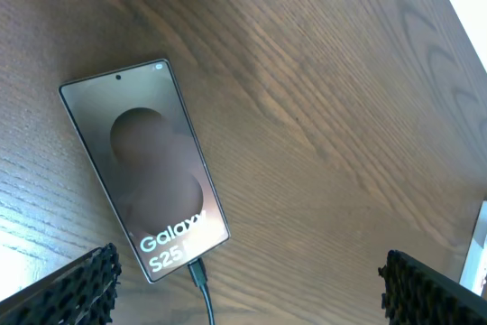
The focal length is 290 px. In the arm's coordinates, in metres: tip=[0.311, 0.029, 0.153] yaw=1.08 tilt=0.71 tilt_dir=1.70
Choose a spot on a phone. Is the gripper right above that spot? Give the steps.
Phone: pixel (124, 103)
Where the gripper would land: (139, 195)
Offset right in the picture ≈ -0.010 m
Offset up in the picture ≈ 0.068 m
Picture right, in the arm's axes = (cos(yaw), sin(yaw)) = (cos(1.08), sin(1.08)) = (0.471, 0.882)
Picture up, in the arm's axes = (-sin(yaw), cos(yaw)) = (-0.882, 0.471)
Move = offset right · picture right + offset up · picture up = -0.010 · (0.471, 0.882) + 0.068 · (-0.882, 0.471) = (-0.065, 0.023) m
Target = tip + move = (0.311, 0.029) + (-0.065, 0.023) = (0.246, 0.052) m
Distance to move = √((-0.065)² + 0.023²) = 0.069 m
Lined up (within 0.02 m)? 0.069 ≥ 0.02, so no
